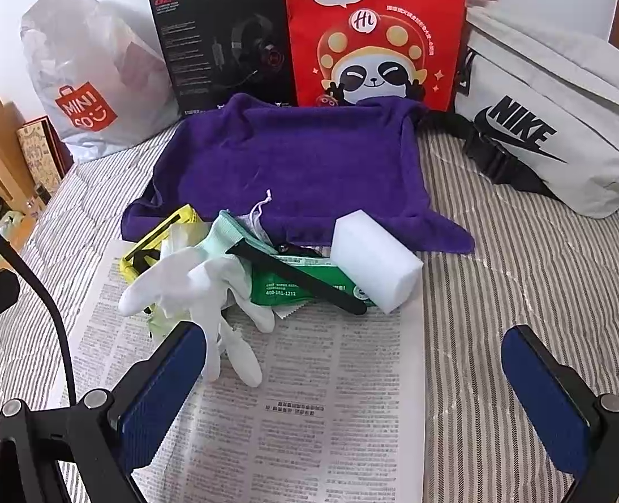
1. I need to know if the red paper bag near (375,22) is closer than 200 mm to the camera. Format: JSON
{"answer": false}
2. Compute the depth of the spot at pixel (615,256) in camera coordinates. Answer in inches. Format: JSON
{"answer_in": 11.7}
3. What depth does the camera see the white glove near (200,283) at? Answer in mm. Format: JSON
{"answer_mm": 266}
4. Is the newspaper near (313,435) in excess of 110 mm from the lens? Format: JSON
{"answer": true}
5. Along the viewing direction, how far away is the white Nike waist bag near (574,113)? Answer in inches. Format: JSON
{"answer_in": 10.9}
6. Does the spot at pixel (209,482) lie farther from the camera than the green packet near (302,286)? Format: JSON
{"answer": false}
